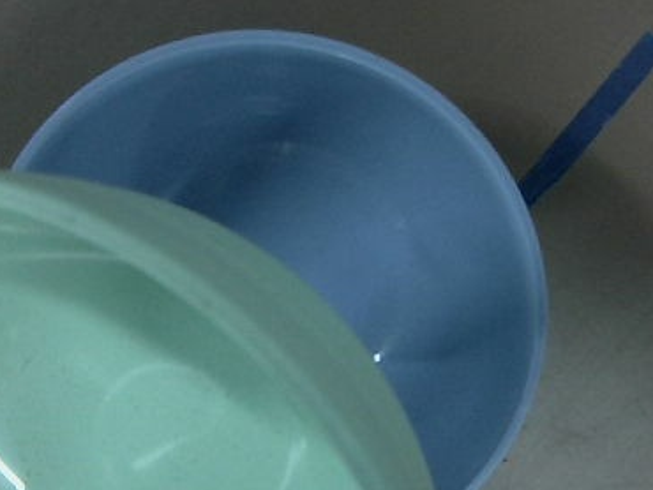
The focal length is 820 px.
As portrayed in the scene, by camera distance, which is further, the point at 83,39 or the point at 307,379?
the point at 83,39

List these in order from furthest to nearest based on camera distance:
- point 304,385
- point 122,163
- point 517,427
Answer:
point 122,163 > point 517,427 > point 304,385

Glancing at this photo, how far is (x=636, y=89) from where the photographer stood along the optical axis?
0.877ft

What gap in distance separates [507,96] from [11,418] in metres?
0.181

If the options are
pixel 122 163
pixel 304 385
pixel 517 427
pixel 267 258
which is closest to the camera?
pixel 304 385

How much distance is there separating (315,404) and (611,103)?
0.627 feet

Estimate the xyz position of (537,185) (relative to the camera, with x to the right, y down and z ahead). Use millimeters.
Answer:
(72, -20, 275)

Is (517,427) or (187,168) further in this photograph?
(187,168)

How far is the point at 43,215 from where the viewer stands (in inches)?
4.76

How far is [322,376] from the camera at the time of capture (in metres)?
0.125

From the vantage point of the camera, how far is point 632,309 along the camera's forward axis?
28.4cm

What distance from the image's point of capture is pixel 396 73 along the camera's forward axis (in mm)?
201

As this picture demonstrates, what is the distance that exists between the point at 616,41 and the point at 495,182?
9.1 centimetres

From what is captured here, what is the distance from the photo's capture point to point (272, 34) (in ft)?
0.661

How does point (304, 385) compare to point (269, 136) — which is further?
point (269, 136)

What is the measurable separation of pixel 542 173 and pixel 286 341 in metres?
0.174

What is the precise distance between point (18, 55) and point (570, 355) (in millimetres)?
214

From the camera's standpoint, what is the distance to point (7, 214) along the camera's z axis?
142mm

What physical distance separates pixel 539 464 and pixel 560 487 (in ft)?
0.041

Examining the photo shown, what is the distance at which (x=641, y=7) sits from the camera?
0.859ft

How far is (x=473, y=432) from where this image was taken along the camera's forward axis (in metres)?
0.229

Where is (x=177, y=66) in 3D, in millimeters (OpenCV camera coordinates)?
(-38, -46, 211)

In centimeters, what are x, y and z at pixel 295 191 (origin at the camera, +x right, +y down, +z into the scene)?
(-1.0, -1.7, 26.6)
